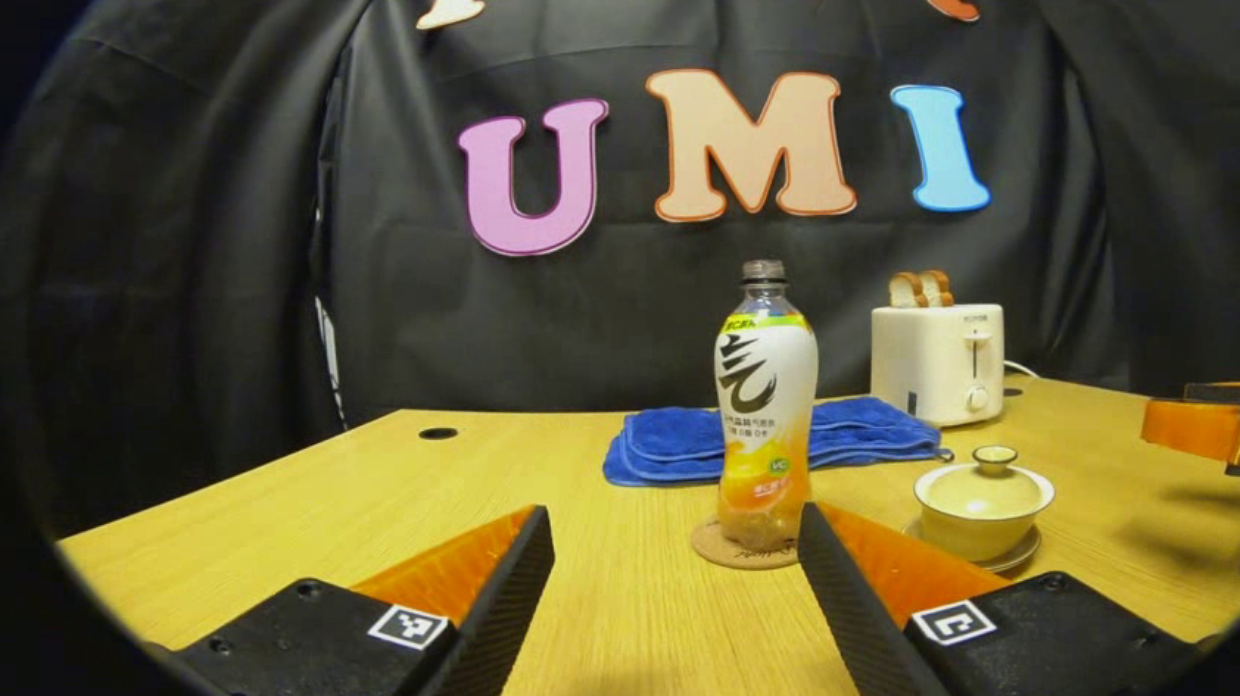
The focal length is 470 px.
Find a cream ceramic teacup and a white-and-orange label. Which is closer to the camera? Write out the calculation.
Cream ceramic teacup: pixel (984, 502), depth ~ 19.5 cm
White-and-orange label: pixel (763, 418), depth ~ 24.9 cm
Compare the depths: 19.5 < 24.9
Answer: cream ceramic teacup
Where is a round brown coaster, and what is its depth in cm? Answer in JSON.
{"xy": [722, 548], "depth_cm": 26.7}
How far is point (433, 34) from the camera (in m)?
0.741
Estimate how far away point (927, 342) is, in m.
0.489
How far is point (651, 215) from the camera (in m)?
0.747
